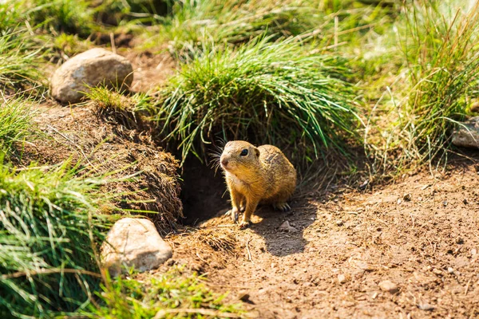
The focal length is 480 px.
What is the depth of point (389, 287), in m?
3.410
